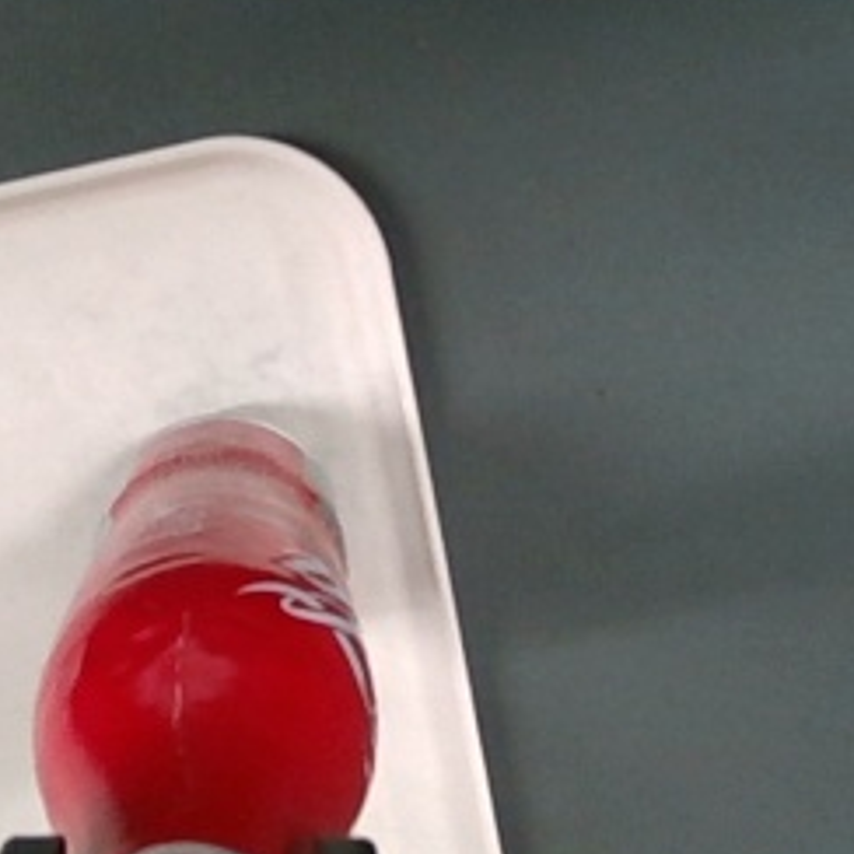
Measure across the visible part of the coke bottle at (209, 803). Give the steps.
Real span ≈ 3.8 cm
Opposite edges: (47, 803), (358, 803)
Apparent span = 358 - 47 = 311 px
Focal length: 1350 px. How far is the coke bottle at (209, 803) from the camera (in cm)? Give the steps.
Distance = focal length · real span / apparent span = 1350 · 3.8 / 311 = 16.5 cm
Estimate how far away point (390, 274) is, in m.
0.30
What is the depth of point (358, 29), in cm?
29.4
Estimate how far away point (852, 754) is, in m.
0.33
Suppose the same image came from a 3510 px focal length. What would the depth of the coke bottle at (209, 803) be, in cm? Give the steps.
Distance = focal length · real span / apparent span = 3510 · 3.8 / 311 = 42.9 cm
